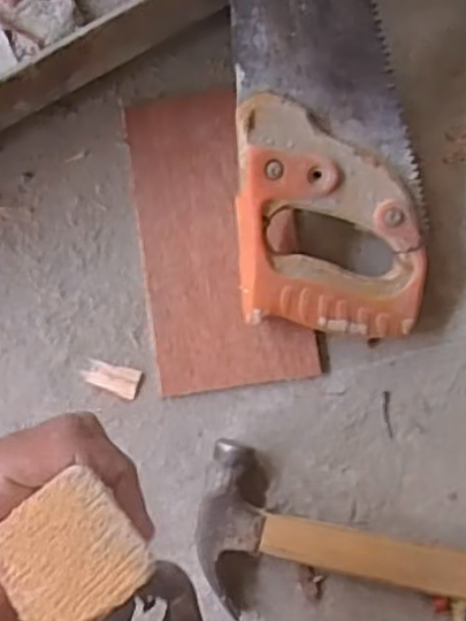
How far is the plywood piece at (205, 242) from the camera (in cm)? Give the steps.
Edge pixels: (195, 92), (242, 386)
Actual size ≈ 19.5 cm
Size in the image = √((242 - 195)² + (386 - 92)²) = 298 px
Focal length ≈ 730 px
Distance = focal length · actual size / size in the image = 730 · 19.5 / 298 = 47.8 cm
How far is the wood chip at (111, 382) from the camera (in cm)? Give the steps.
Edge pixels: (81, 371), (138, 390)
Actual size ≈ 3.9 cm
Size in the image = √((138 - 81)² + (390 - 371)²) = 60 px
Distance = focal length · actual size / size in the image = 730 · 3.9 / 60 = 47.5 cm
